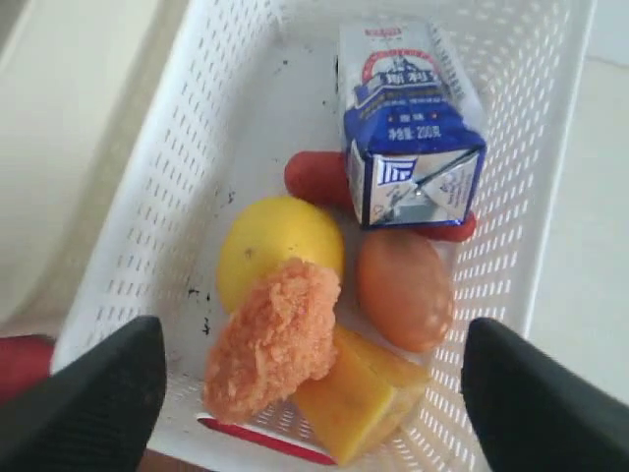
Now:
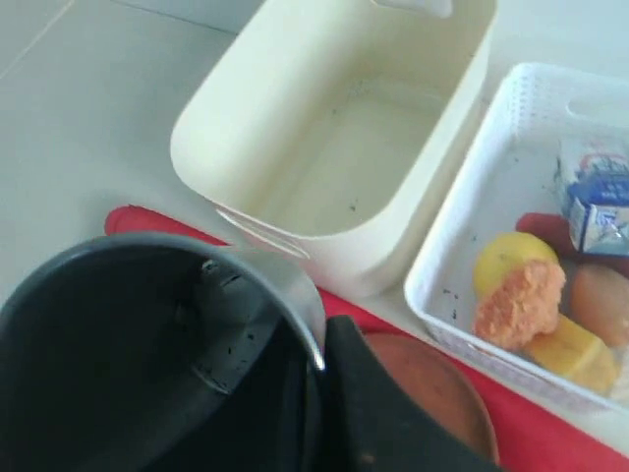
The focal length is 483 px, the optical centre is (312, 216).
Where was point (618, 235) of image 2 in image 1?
[418, 194]
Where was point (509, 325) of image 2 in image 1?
[256, 385]
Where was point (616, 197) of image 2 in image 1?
[412, 136]
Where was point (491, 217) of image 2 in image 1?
[254, 159]
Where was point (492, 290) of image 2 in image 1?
[230, 320]
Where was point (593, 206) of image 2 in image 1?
[377, 158]
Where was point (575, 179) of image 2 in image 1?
[353, 102]
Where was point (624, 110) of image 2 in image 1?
out of view
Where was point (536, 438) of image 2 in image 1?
out of view
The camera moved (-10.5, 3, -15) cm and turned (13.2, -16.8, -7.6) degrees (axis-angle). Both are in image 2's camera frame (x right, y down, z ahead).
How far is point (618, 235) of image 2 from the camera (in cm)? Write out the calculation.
Same point in image 1: (418, 194)
Lens distortion: small
Without the rotation = (418, 194) rotated by (-13.2, 16.8, 7.6) degrees = (580, 338)
Shift in y = 338 − 235 = 103 px
Pixels from centre = 338 − 216 = 122 px
Depth = (focal length × move down − pixels from centre × move ahead) / shift = (483 × 3 − 122 × (-15)) / 103 = (1449 − (-1830)) / 103 = 3279 / 103 = 31.8 cm
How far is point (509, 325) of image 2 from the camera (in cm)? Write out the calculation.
Same point in image 1: (256, 385)
Lens distortion: small
Without the rotation = (256, 385) rotated by (-13.2, 16.8, 7.6) degrees = (368, 524)
Shift in y = 524 − 325 = 199 px
Pixels from centre = 524 − 216 = 308 px
Depth = (focal length × move down − pixels from centre × move ahead) / shift = (483 × 3 − 308 × (-15)) / 199 = (1449 − (-4620)) / 199 = 6069 / 199 = 30.5 cm
